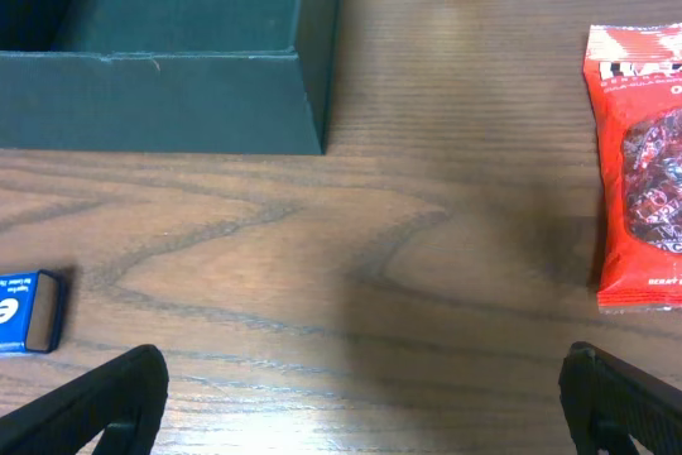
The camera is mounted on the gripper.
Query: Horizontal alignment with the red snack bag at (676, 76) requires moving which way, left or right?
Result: From what I can see, right.
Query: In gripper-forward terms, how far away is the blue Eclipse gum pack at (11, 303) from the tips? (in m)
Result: I'd say 0.083 m.
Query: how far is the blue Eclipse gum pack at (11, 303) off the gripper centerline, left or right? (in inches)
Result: Roughly 6.3 in to the left.
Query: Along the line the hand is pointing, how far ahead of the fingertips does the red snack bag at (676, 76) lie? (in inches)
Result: Roughly 6.2 in.
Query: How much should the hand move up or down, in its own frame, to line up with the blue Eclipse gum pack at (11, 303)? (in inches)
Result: Move the gripper 1.6 in down.
